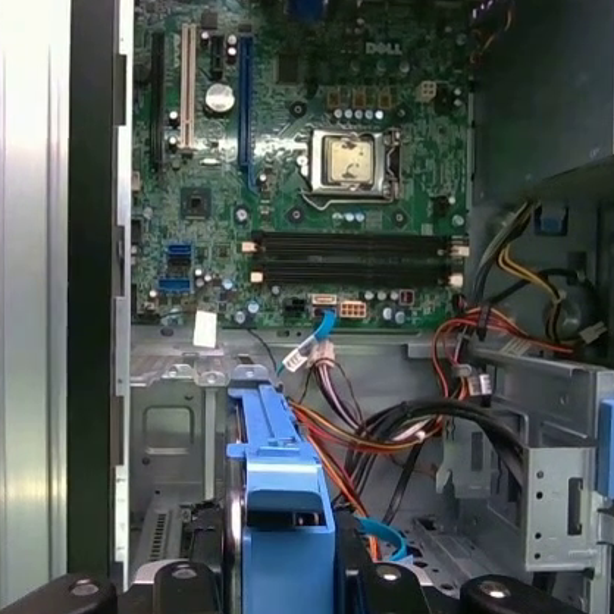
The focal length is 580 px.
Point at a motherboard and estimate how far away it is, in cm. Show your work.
Position in the image: (300, 178)
Edges: (296, 326), (304, 20)
Size in pixels = sqrt((304 - 296)^2 + (326 - 20)^2) = 306 px
Physical size ≈ 21.9 cm
Distance = focal length * physical size / size in pixels = 580 * 21.9 / 306 = 41.5 cm
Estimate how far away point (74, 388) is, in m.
0.255
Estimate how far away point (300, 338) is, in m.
0.428
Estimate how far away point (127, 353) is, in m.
0.263
